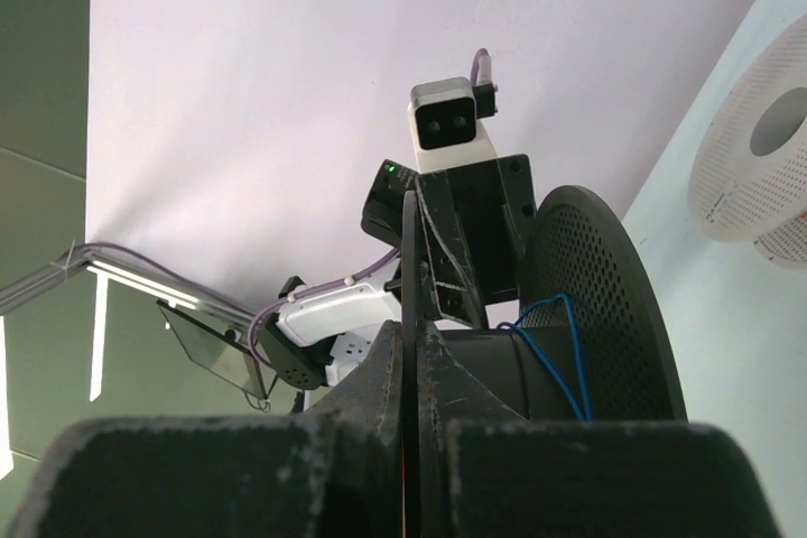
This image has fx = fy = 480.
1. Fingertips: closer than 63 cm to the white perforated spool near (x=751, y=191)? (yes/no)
yes
